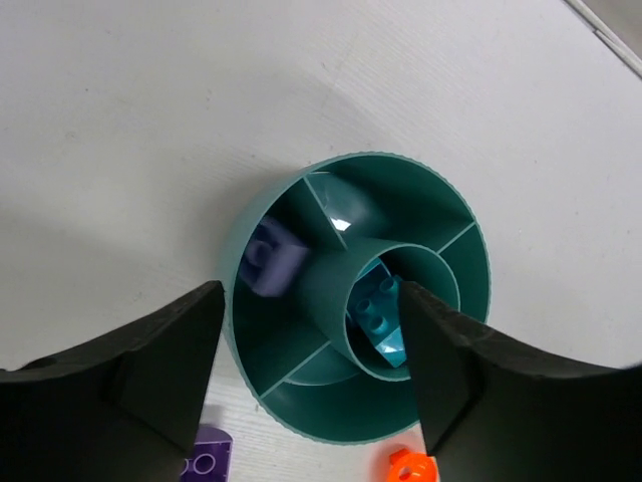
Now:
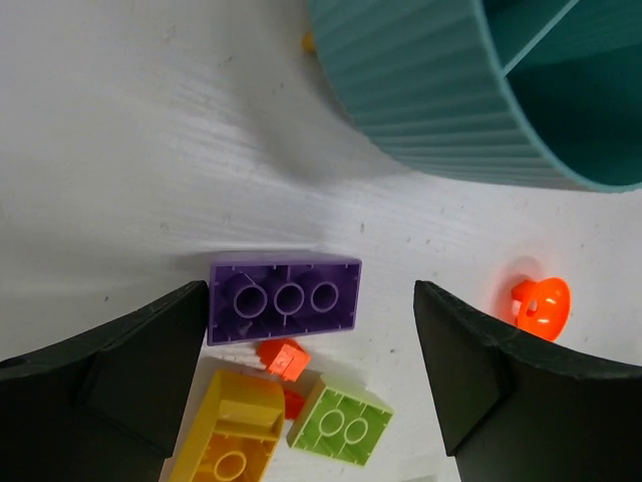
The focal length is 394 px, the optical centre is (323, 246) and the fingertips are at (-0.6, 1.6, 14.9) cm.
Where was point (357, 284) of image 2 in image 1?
[229, 455]
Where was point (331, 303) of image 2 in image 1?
[211, 468]
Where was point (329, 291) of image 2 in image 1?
[212, 459]
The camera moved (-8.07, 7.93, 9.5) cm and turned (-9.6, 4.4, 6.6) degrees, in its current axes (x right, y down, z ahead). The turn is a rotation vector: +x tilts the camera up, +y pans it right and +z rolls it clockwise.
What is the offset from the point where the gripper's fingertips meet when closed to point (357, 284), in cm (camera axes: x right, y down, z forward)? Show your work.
Same point in image 1: (229, 455)
Lens distortion: small
With the camera's turn undone = (229, 455) rotated by (9.6, -4.4, -6.6) degrees = (224, 390)
Parallax in x = 224 − 357 = -133 px
Pixels from centre = 224 − 323 = -99 px
Depth = (focal length × move right − pixels from centre × move ahead) / parallax = (394 × (-8.07) − (-99) × 9.5) / (-133) = (-3179.58 − (-940.5)) / (-133) = -2239.08 / (-133) = 16.8 cm
Right of the camera = (x − centre x) × depth / focal length = (357 − 323) × 16.8 / 394 = 1.4 cm
Down from the camera = (y − centre y) × depth / focal length = (284 − 246) × 16.8 / 394 = 1.6 cm
Offset = (right, down, depth) − fingertips = (1.4, 1.6, 16.8) − (-0.6, 1.6, 14.9) = (2.0, 0.0, 1.9) cm
If I closed now, would that point be between the fingertips? maybe
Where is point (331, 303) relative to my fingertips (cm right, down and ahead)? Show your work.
Same point in image 1: (211, 468)
Lens distortion: small
With the camera's turn undone = (211, 468) rotated by (9.6, -4.4, -6.6) degrees = (209, 404)
Parallax in x = 209 − 331 = -122 px
Pixels from centre = 209 − 323 = -114 px
Depth = (focal length × move right − pixels from centre × move ahead) / parallax = (394 × (-8.07) − (-114) × 9.5) / (-122) = (-3179.58 − (-1083)) / (-122) = -2096.58 / (-122) = 17.2 cm
Right of the camera = (x − centre x) × depth / focal length = (331 − 323) × 17.2 / 394 = 0.3 cm
Down from the camera = (y − centre y) × depth / focal length = (303 − 246) × 17.2 / 394 = 2.5 cm
Offset = (right, down, depth) − fingertips = (0.3, 2.5, 17.2) − (-0.6, 1.6, 14.9) = (0.9, 0.9, 2.3) cm
If I closed now, would that point be between the fingertips? no
